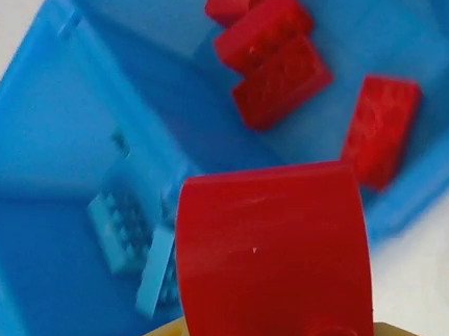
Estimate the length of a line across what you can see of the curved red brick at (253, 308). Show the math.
True size ≈ 3.0 cm
Endpoints: (185, 316), (371, 296)
Size in pixels = sqrt((371 - 185)^2 + (316 - 296)^2) = 187 px
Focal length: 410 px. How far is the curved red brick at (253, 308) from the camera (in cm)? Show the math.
Distance from the camera = focal length * true size / size in pixels = 410 * 3.0 / 187 = 6.6 cm
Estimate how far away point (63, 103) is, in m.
0.292
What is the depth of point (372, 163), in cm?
23.6
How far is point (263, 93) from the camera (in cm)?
27.2
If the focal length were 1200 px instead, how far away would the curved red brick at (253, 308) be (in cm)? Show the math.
Distance from the camera = focal length * true size / size in pixels = 1200 * 3.0 / 187 = 19.3 cm
